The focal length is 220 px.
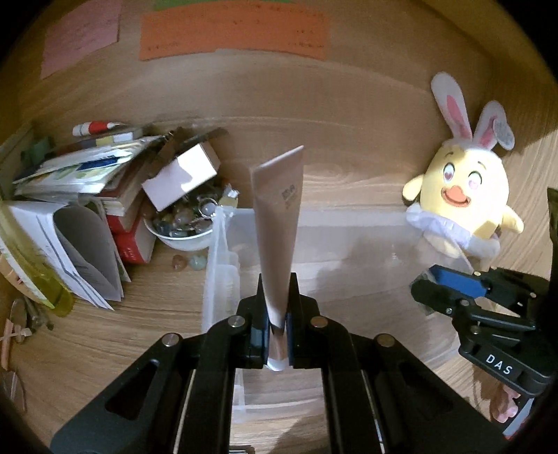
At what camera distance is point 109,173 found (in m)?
0.116

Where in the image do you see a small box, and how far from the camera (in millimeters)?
[181, 178], 181 millimeters

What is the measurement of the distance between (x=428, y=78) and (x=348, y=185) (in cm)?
22.0

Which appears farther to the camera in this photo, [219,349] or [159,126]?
[159,126]

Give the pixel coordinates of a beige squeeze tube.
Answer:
(277,223)

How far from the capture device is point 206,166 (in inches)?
7.20

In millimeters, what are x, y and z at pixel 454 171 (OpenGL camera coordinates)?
(244, 75, -215)

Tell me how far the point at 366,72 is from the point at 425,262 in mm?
266

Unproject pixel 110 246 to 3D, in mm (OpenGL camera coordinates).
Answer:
(-164, -20, -160)

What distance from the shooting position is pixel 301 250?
0.753 ft

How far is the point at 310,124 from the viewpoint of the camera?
24.1cm

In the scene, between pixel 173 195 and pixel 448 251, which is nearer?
pixel 173 195

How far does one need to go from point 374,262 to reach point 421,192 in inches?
6.23

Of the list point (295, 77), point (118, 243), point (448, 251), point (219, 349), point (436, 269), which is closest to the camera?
point (219, 349)

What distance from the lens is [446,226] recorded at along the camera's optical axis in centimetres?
21.3

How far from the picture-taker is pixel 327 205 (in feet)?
1.084

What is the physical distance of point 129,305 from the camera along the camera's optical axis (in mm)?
176

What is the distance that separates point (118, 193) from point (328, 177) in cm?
26.2

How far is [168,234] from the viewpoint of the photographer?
0.190m
